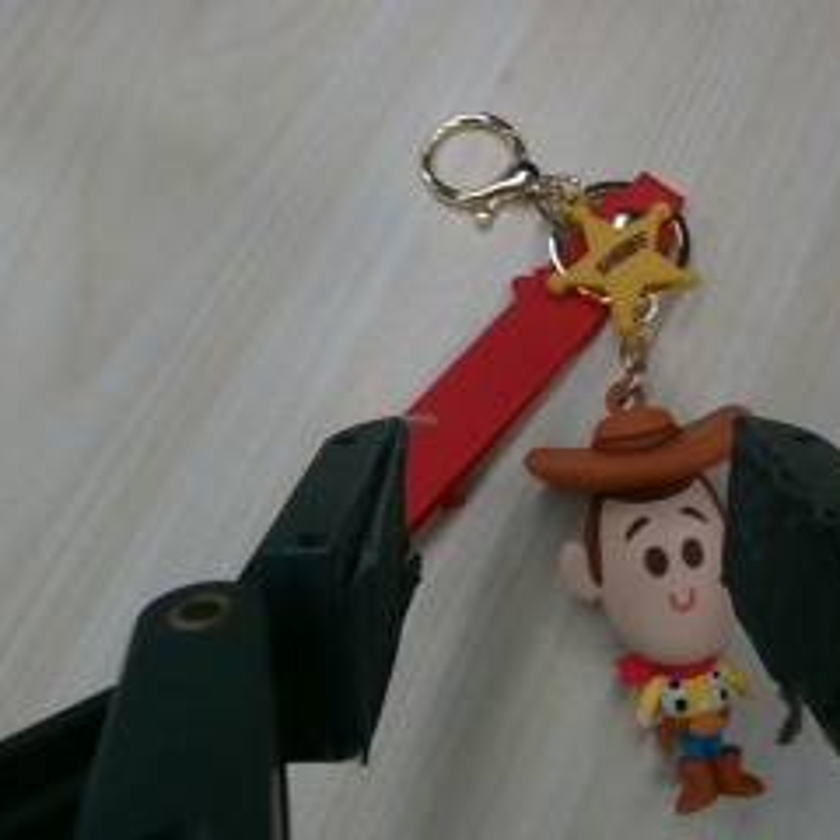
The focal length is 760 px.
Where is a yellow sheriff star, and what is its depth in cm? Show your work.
Pixel: (624, 271)
Edge pixels: (572, 266), (691, 271)
Size in the image = sqrt((691 - 572)^2 + (271 - 266)^2) = 119 px
Actual size: about 2.4 cm
Distance = focal length * actual size / size in the image = 760 * 2.4 / 119 = 15.3 cm
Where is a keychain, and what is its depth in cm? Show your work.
Pixel: (645, 568)
Edge pixels: (541, 477), (740, 409)
Size in the image = sqrt((740 - 541)^2 + (477 - 409)^2) = 210 px
Actual size: about 3.5 cm
Distance = focal length * actual size / size in the image = 760 * 3.5 / 210 = 12.7 cm
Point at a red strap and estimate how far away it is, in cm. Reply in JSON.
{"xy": [467, 407], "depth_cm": 14.9}
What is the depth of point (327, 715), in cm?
7.3
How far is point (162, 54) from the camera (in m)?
0.184
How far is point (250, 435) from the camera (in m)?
0.161
